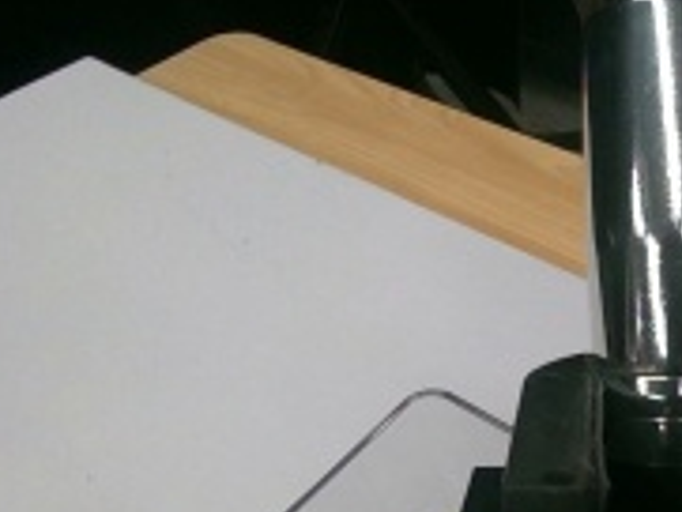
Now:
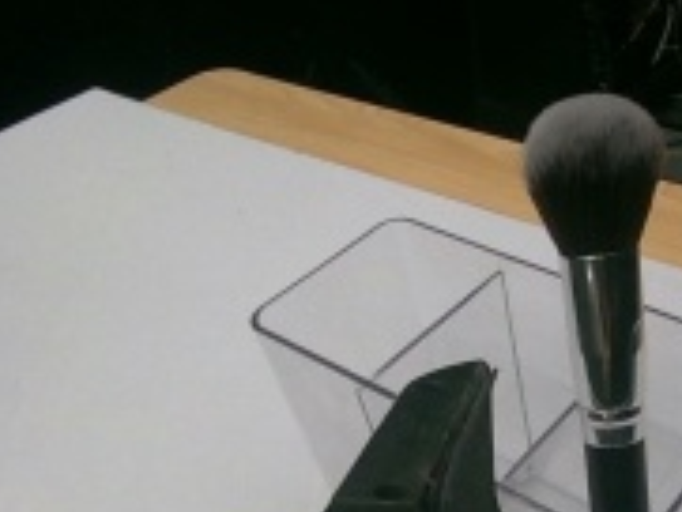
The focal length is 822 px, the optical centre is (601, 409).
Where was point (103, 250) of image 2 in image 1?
[83, 286]
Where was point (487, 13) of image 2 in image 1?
out of view
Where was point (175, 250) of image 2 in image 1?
[167, 291]
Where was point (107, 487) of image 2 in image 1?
out of view
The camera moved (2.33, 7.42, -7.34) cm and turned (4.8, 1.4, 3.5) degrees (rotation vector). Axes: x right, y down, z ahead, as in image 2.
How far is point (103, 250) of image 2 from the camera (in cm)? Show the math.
In image 1: (83, 286)
Lens distortion: small
Without the rotation = (83, 286) rotated by (-4.8, -1.4, -3.5) degrees = (54, 387)
Shift in y = 387 - 250 = 137 px
Pixels from centre = 387 - 409 = -22 px
Depth = (focal length · move down - pixels from centre · move ahead) / shift = (822 · 7.42 - (-22) · (-7.34)) / 137 = (6099.24 - 161.48) / 137 = 5937.76 / 137 = 43.3 cm
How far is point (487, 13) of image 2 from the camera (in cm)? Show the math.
In image 1: out of view, so can't triangulate
Depth by eye ≈ 144.8 cm
